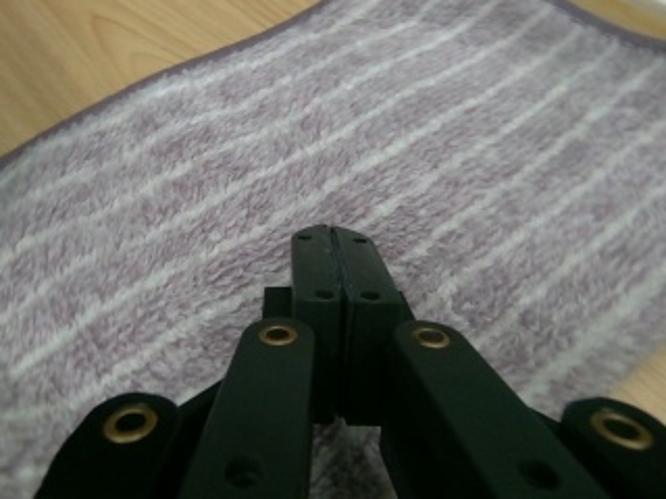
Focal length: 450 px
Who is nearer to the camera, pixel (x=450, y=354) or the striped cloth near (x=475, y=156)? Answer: Pixel (x=450, y=354)
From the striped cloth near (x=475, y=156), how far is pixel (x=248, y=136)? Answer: 7.0 cm
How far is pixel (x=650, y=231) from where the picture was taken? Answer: 13.1 cm
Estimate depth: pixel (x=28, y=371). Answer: 7.9 cm
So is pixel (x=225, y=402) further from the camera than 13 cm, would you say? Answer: Nope
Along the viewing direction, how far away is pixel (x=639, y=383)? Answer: 11.1 cm
